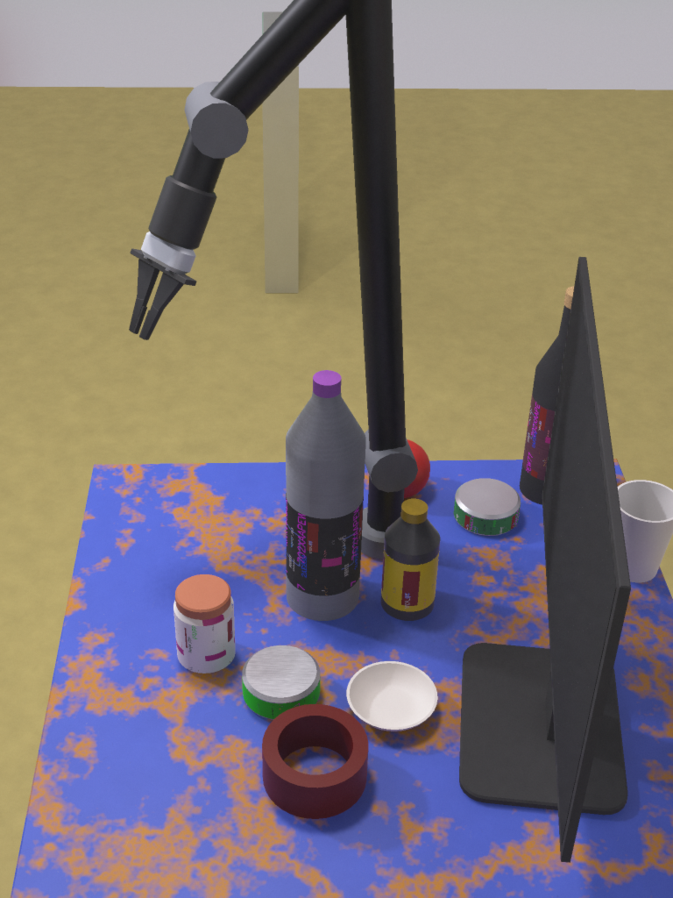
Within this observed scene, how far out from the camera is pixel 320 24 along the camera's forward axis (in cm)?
113.7

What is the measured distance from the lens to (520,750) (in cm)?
125.6

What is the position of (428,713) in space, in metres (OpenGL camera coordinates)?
(0.098, -0.281, -1.283)

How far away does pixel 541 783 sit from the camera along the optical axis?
1.222 meters

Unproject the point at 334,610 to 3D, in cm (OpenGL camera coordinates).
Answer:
(-0.3, -19.0, -141.3)

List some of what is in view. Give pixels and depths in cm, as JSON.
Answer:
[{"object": "monitor", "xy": [577, 625], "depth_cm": 103.0}, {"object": "bottle", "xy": [410, 564], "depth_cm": 137.1}]

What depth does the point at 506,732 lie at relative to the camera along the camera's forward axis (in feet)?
4.182

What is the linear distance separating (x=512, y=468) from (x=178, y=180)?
0.670 metres

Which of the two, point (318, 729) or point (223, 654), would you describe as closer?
point (318, 729)

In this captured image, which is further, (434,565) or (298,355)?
(298,355)

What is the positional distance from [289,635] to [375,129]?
579 mm

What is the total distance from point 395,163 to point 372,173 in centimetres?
2.8

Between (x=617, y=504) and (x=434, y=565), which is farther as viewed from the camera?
(x=434, y=565)

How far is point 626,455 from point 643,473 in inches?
3.32

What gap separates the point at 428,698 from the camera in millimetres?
1306

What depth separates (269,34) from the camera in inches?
45.56

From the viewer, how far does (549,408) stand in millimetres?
1521

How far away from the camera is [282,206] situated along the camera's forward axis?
3825mm
